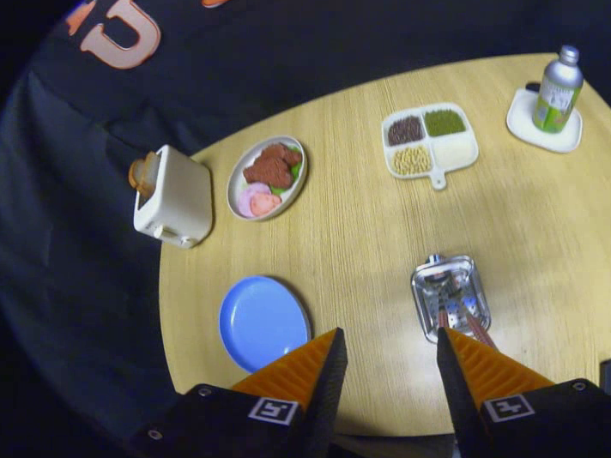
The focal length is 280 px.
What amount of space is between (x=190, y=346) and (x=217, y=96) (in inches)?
28.49

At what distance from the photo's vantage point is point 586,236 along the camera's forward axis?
24.2 cm

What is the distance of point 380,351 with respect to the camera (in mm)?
366

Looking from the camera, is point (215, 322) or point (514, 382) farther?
point (215, 322)

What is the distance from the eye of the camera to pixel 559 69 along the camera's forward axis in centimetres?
18.4

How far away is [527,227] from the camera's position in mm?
301

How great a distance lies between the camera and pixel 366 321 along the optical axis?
1.288 ft

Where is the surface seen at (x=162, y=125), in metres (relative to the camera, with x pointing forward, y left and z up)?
(0.793, 0.506, 0.369)

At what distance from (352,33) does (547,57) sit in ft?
1.515

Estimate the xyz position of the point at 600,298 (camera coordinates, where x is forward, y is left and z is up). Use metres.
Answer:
(0.205, -0.375, -0.118)

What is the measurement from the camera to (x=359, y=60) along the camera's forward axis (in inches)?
21.00

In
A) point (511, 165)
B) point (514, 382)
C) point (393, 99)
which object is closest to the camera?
point (514, 382)

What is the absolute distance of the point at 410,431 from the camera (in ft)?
0.964

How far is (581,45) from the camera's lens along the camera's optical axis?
272 millimetres

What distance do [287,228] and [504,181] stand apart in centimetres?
39.2

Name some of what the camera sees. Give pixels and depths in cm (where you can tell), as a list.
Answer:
- wooden table (572, 244): 25.3 cm
- wire cutlery holder (450, 298)

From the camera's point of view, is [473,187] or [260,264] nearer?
[473,187]

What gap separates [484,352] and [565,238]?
325mm
